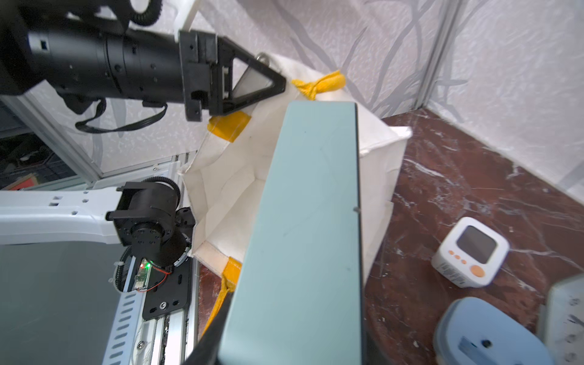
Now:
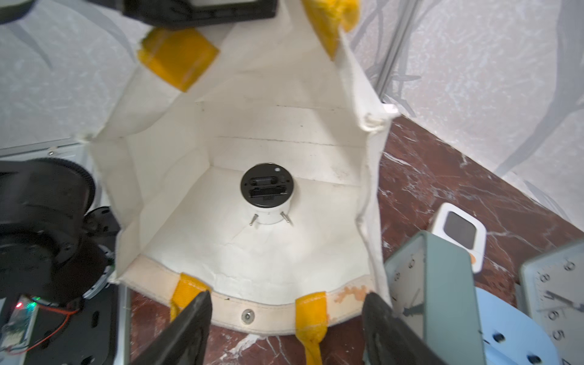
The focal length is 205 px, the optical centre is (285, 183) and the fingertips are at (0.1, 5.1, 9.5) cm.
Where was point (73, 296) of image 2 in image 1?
[168, 263]
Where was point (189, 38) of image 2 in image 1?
[233, 115]
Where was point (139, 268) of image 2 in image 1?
[204, 249]
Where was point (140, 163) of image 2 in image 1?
[207, 182]
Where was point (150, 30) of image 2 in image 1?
[212, 116]
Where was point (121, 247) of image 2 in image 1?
[195, 235]
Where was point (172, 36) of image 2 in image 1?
[224, 117]
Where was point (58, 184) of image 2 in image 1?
[164, 196]
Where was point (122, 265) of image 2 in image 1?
[195, 246]
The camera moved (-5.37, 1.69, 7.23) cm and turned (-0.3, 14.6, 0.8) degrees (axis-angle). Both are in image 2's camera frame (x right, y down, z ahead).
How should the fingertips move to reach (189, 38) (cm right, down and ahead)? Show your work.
Same point in image 1: (233, 115)
Lens distortion: small
With the camera's turn undone = (233, 115) rotated by (0.3, -14.6, -0.8) degrees = (171, 108)
Shift in y = 108 − 38 = 70 px
Pixels from centre = 108 − 183 = -75 px
Depth = (focal length × move down − pixels from centre × move ahead) ÷ shift = (205 × 1.69 − (-75) × 7.23) ÷ 70 = (346.45 − (-542.25)) ÷ 70 = 888.7 ÷ 70 = 12.7 cm
Right of the camera ≈ -6.0 cm
Down from the camera ≈ -8.4 cm
From the fingertips = (right, down, depth) − fingertips = (-6.0, -8.4, 12.7) − (0.1, 5.1, 9.5) = (-6.1, -13.5, 3.2) cm
Between the fingers? no
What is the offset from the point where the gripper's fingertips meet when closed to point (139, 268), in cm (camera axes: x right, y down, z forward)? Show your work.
Same point in image 1: (204, 249)
Lens distortion: small
With the camera's turn undone = (204, 249) rotated by (0.3, -14.6, -0.8) degrees = (137, 259)
Shift in y = 259 − 268 = -9 px, too small to triangulate
Estimated depth ≈ 20.9 cm
Right of the camera ≈ -14.9 cm
Down from the camera ≈ 8.1 cm
From the fingertips = (right, down, depth) − fingertips = (-14.9, 8.1, 20.9) − (0.1, 5.1, 9.5) = (-15.0, 3.0, 11.4) cm
Between the fingers? no
